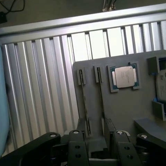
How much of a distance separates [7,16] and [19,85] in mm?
1130

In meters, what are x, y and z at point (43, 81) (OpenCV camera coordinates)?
(-0.088, -0.003, 0.304)

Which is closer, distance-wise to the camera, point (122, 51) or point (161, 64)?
point (161, 64)

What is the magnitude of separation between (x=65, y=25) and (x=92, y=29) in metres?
0.061

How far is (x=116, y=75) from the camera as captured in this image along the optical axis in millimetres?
280

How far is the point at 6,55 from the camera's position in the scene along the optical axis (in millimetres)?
302

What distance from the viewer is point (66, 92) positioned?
0.304 meters

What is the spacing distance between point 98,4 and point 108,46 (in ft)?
3.258

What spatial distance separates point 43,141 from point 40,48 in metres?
0.248

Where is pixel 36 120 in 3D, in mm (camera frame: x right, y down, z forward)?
(-105, 86, 306)

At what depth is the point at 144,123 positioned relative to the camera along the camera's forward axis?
268 mm

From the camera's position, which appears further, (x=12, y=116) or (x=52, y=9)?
(x=52, y=9)

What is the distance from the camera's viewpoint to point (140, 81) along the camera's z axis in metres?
0.284

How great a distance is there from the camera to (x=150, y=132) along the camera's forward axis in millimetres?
226

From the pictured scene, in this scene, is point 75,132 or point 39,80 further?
point 39,80

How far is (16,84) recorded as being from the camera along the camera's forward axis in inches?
12.00

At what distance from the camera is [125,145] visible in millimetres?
86

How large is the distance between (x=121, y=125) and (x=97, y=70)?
5.26 inches

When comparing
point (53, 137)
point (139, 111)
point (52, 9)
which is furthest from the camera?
point (52, 9)

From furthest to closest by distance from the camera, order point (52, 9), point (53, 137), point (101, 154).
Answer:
1. point (52, 9)
2. point (101, 154)
3. point (53, 137)

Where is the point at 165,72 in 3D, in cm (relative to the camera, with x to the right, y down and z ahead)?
(15.2, -1.9, 24.9)

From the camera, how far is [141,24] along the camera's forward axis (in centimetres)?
30.0

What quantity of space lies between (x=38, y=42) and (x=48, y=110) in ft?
0.503
